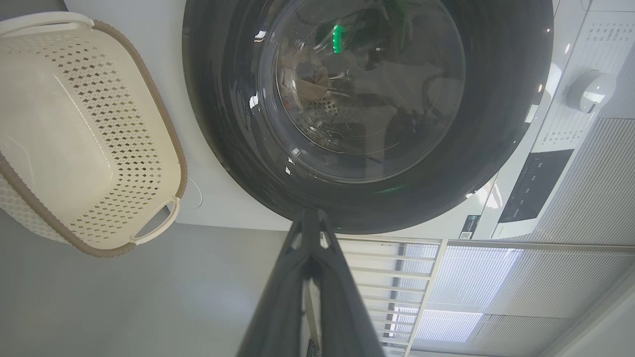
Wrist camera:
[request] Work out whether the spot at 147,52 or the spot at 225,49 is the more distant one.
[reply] the spot at 147,52
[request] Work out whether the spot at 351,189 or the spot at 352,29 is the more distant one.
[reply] the spot at 351,189
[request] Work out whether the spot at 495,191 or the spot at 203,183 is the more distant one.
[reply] the spot at 203,183
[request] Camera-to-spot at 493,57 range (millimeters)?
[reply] around 274 millimetres
